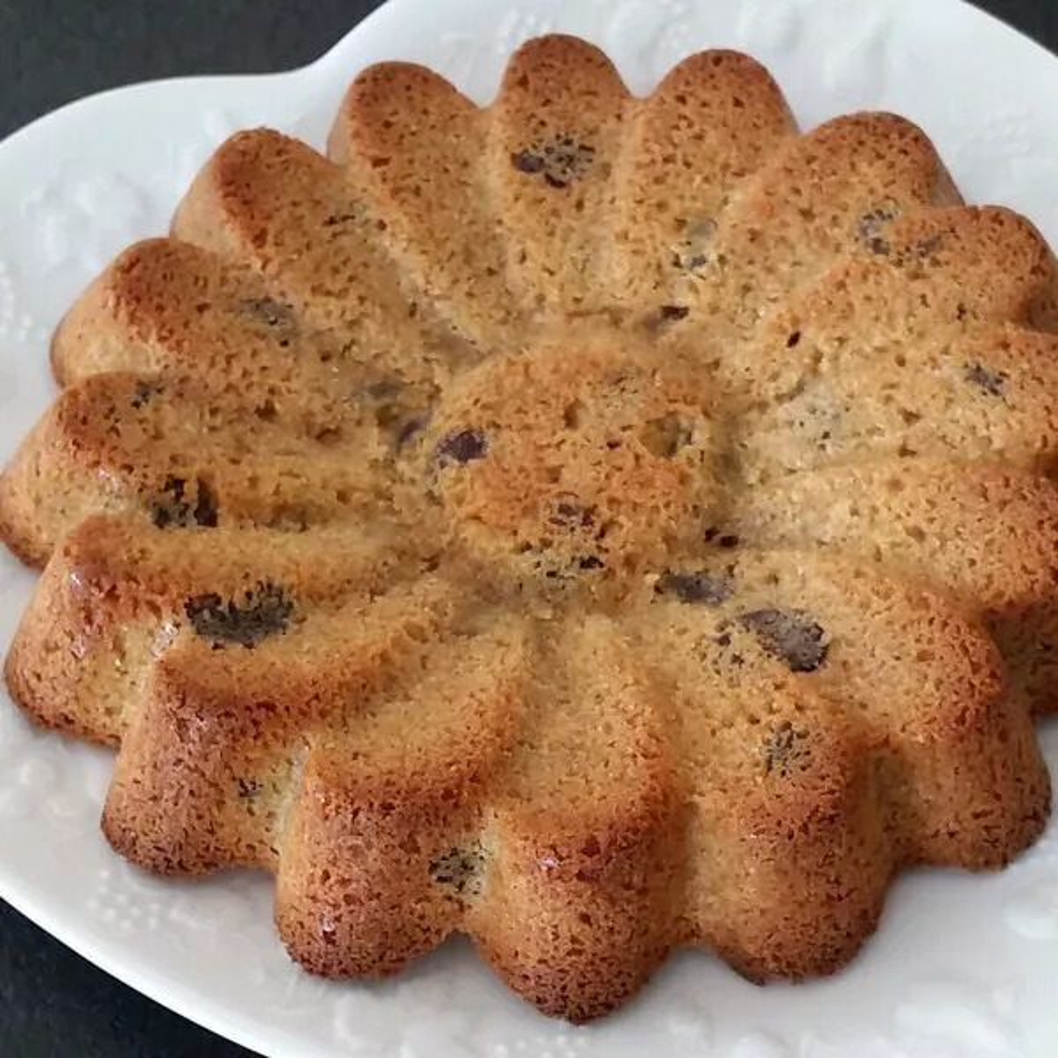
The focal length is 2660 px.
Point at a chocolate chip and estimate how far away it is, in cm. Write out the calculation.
Position in the image: (242, 616)
Opposite edges: (191, 621), (293, 609)
Size in pixels = √((293 - 191)² + (621 - 609)²) = 103 px
Actual size ≈ 2.0 cm
Depth = focal length × actual size / size in pixels = 2660 × 2.0 / 103 = 51.7 cm
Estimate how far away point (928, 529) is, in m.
0.521
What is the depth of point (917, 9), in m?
0.624
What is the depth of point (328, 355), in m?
0.563
